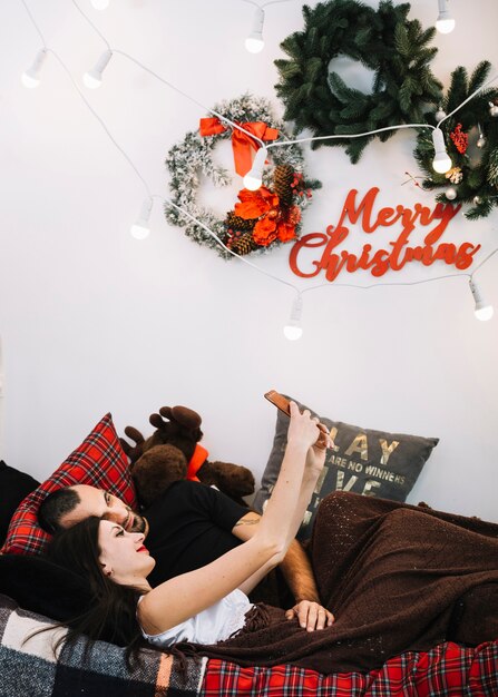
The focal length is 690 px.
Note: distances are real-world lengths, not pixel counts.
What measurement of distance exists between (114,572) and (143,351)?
1.24 meters

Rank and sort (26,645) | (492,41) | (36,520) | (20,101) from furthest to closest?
(20,101), (492,41), (36,520), (26,645)

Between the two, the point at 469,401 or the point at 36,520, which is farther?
the point at 469,401

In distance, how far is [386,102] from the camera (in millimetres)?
2467

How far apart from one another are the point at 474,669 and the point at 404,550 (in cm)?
43

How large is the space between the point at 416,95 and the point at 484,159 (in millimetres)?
331

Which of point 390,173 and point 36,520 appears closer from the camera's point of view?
point 36,520

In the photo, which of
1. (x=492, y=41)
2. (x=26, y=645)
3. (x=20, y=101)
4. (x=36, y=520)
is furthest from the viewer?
(x=20, y=101)

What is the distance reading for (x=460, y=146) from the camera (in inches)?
94.9

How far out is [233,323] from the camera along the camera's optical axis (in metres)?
2.88

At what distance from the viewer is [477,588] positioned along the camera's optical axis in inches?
68.5

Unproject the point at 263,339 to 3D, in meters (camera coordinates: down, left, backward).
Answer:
(-0.04, -0.06, -2.86)

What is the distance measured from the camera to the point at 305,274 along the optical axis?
9.12 feet

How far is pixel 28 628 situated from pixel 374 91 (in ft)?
6.87

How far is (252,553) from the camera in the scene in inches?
68.4

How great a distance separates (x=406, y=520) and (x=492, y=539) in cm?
24

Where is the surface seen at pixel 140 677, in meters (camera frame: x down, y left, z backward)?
(0.76, 0.25, -1.60)

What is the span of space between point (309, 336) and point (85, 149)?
124 centimetres

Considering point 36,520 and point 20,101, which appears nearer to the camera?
point 36,520

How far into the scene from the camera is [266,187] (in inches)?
106

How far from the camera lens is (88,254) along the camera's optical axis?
2.99 metres

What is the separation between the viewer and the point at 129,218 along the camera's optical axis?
293 cm

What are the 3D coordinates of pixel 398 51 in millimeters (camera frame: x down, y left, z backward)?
(-1041, -524, -2432)
